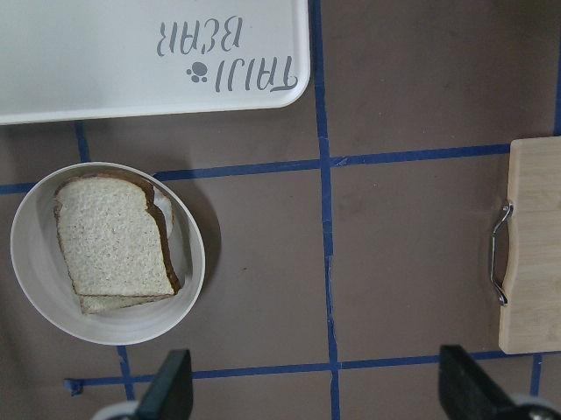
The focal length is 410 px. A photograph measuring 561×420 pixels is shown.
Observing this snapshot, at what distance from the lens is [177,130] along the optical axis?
1.351ft

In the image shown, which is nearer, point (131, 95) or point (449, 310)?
point (131, 95)

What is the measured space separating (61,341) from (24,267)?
0.103 metres

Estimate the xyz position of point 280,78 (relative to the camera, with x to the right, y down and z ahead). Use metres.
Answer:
(-0.002, -0.128, 0.396)

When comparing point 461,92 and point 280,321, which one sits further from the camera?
point 280,321

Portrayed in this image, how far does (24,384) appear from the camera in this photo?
485mm

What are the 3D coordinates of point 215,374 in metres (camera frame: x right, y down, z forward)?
(-0.079, 0.195, 0.480)

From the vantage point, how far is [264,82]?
39.7cm

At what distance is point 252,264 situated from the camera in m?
0.446

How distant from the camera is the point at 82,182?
1.225ft

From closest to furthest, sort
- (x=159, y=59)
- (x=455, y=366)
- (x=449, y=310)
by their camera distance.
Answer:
(x=455, y=366)
(x=159, y=59)
(x=449, y=310)

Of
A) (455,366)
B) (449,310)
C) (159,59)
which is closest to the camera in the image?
(455,366)

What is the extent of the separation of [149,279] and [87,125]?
0.169 metres

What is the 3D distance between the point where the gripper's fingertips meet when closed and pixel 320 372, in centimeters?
34.5

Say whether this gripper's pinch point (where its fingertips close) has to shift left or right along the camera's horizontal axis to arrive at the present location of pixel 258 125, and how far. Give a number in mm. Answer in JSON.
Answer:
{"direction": "left", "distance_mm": 36}

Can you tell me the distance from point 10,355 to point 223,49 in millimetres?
428

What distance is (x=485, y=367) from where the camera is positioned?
1.554 feet

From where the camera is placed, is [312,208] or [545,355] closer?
[312,208]

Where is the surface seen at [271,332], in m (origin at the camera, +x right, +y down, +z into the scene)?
(-0.013, 0.140, 0.465)

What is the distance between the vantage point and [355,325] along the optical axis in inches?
18.19

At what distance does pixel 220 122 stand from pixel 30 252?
0.803 ft

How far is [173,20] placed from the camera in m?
0.384

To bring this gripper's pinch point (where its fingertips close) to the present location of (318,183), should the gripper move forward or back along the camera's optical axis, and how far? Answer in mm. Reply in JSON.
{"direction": "forward", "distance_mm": 263}

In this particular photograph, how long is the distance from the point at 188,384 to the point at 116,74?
0.344 m

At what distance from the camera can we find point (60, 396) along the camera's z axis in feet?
1.604

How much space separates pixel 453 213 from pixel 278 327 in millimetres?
229

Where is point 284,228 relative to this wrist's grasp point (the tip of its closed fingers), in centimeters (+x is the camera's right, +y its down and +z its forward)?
(-1.0, -3.8, 27.5)
